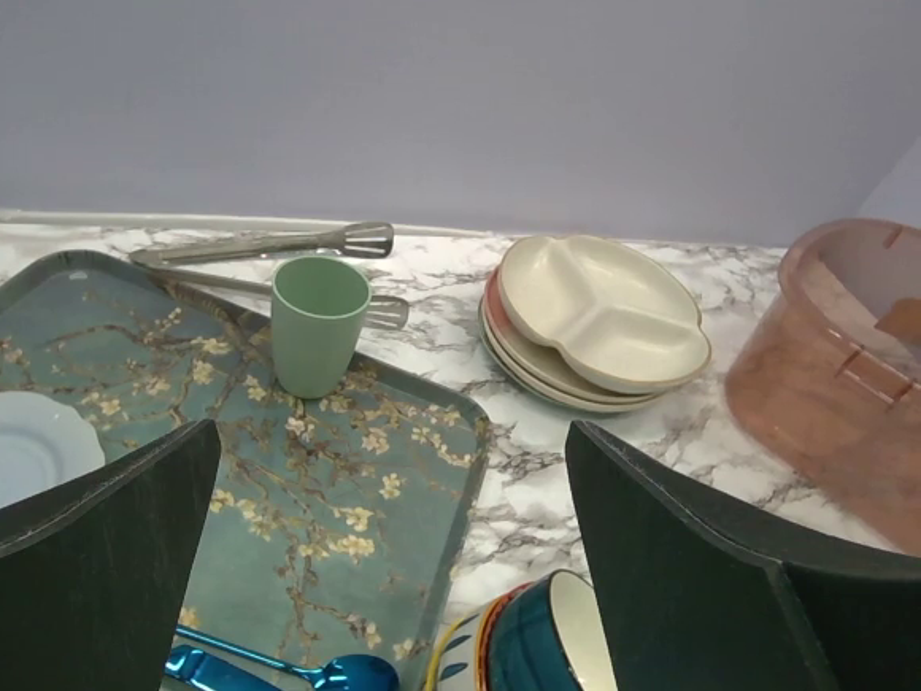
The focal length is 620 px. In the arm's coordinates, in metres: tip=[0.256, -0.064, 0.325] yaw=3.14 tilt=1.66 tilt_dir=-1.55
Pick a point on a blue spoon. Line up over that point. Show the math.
Blue spoon: pixel (354, 685)
Spot straight below the gripper: below the image
Error right in the image ≈ 0.025 m
Error up in the image ≈ 0.033 m
Image right, in the arm's axes = (cos(yaw), sin(yaw)) = (cos(3.14), sin(3.14)) = (-1.000, 0.002)
Image up, in the arm's axes = (-sin(yaw), cos(yaw)) = (-0.002, -1.000)
Move = error right * image right + error up * image up = 0.025 * (-1.000, 0.002) + 0.033 * (-0.002, -1.000) = (-0.025, -0.033) m
Goal = tip + move = (0.256, -0.064) + (-0.025, -0.033) = (0.231, -0.097) m
Distance to move = sqrt((-0.025)^2 + (-0.033)^2) = 0.041 m
Already lined up (within 0.02 m)? 0.041 >= 0.02, so no
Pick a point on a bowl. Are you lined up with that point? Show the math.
Bowl: pixel (548, 656)
Spot straight below the gripper: below the image
Error right in the image ≈ 0.102 m
Error up in the image ≈ 0.014 m
Image right, in the arm's axes = (cos(yaw), sin(yaw)) = (cos(3.14), sin(3.14)) = (-1.000, 0.002)
Image up, in the arm's axes = (-sin(yaw), cos(yaw)) = (-0.002, -1.000)
Move = error right * image right + error up * image up = 0.102 * (-1.000, 0.002) + 0.014 * (-0.002, -1.000) = (-0.102, -0.014) m
Goal = tip + move = (0.256, -0.064) + (-0.102, -0.014) = (0.154, -0.078) m
Distance to move = sqrt((-0.102)^2 + (-0.014)^2) = 0.103 m
Lined up (within 0.02 m)? 0.103 >= 0.02, so no
